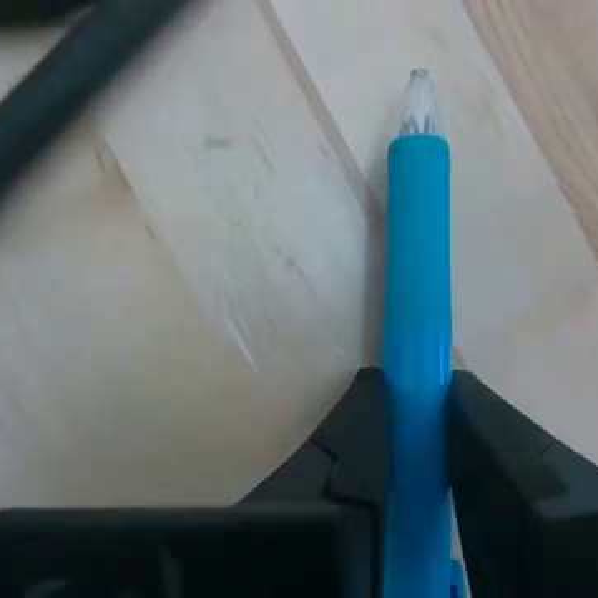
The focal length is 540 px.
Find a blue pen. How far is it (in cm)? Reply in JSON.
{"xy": [417, 314], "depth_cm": 9.5}
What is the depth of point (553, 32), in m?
0.12
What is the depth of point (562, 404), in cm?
11.0
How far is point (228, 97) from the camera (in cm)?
9.5
